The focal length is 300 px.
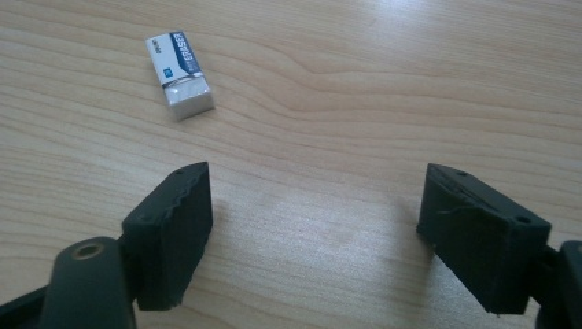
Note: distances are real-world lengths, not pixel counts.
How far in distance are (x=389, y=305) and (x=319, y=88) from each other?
0.300ft

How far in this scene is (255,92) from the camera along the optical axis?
134mm

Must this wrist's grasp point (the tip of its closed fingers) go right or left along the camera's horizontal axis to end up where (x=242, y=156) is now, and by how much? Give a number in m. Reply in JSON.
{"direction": "left", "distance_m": 0.028}

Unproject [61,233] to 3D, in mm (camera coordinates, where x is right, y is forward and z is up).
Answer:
(-79, 102, -24)

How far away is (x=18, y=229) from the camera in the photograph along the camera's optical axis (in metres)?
0.102

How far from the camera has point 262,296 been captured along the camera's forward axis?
93 mm

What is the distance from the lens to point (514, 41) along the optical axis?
0.154 metres

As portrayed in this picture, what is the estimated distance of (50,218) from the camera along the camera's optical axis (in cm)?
10.4

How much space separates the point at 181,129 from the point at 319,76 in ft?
0.218

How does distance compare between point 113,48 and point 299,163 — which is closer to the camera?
point 299,163

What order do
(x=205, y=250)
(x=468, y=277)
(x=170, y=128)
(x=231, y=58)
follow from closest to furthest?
1. (x=468, y=277)
2. (x=205, y=250)
3. (x=170, y=128)
4. (x=231, y=58)

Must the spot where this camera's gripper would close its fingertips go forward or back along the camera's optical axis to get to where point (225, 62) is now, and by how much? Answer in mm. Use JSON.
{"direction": "forward", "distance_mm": 31}

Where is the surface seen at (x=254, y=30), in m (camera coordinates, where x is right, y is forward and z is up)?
(-0.018, 0.155, 0.070)

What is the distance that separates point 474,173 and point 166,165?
0.120 m

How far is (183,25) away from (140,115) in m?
0.061

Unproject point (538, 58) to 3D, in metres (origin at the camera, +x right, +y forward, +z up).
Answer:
(0.125, 0.148, 0.054)

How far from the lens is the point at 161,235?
6.1 cm

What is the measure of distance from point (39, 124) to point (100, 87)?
29 millimetres

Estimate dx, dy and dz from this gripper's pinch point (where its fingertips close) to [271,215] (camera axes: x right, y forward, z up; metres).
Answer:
(-0.016, -0.006, -0.010)

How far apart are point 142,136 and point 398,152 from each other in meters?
0.104

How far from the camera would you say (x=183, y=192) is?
0.240 ft

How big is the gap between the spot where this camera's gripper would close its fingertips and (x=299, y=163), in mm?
11

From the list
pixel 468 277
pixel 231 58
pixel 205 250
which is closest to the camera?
pixel 468 277

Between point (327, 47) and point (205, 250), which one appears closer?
point (205, 250)

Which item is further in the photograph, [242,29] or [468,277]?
[242,29]

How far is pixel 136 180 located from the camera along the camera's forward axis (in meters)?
0.112

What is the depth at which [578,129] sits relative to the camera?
0.414ft
